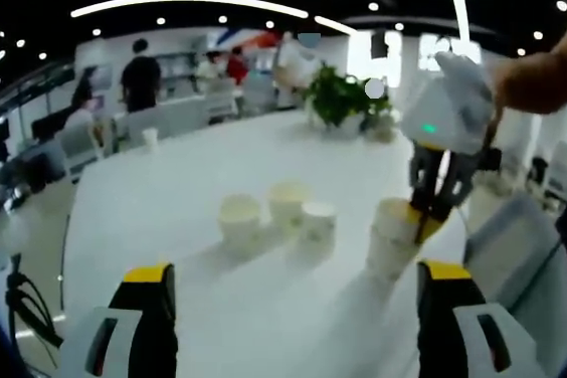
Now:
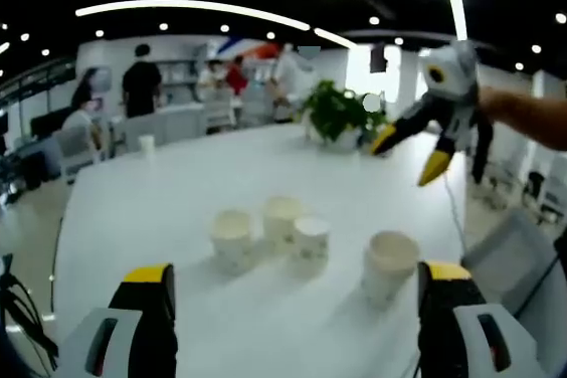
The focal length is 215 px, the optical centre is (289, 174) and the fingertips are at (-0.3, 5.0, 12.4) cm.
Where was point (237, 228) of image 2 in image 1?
[245, 212]
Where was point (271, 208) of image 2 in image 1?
[278, 194]
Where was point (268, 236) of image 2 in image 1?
[276, 222]
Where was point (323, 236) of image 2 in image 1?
[330, 218]
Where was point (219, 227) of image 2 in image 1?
[227, 211]
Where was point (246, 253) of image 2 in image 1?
[254, 238]
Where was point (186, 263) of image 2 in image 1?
[194, 252]
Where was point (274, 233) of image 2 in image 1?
[282, 218]
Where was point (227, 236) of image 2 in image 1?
[236, 220]
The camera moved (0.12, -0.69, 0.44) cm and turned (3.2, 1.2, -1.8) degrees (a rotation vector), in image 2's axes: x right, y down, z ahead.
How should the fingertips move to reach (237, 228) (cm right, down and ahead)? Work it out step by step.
Match in image 1: (245, 212)
Lens distortion: small
Corrected for the turn = (245, 212) rotated by (-3.2, -1.2, 1.8) degrees = (238, 223)
Disparity in y = 223 - 228 = -5 px, too small to triangulate
Depth ~ 28.4 cm
Right of the camera ~ -7.3 cm
Down from the camera ~ 7.5 cm
From the fingertips = (right, down, depth) - fingertips = (-7.3, 7.5, 28.4) - (-0.3, 5.0, 12.4) = (-7.0, 2.5, 16.0) cm
Is that point where the fingertips would close? no
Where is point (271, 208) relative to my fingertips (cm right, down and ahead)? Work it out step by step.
Match in image 1: (278, 194)
Lens distortion: small
Corrected for the turn = (278, 194) rotated by (-3.2, -1.2, 1.8) degrees = (273, 206)
Disparity in x = 273 - 271 = 2 px, too small to triangulate
Depth ~ 33.8 cm
Right of the camera = (x - centre x) * depth / focal length = (271 - 289) * 33.8 / 215 = -2.8 cm
Down from the camera = (y - centre y) * depth / focal length = (208 - 174) * 33.8 / 215 = 5.3 cm
From the fingertips = (right, down, depth) - fingertips = (-2.8, 5.3, 33.8) - (-0.3, 5.0, 12.4) = (-2.5, 0.3, 21.4) cm
Is that point where the fingertips would close? no
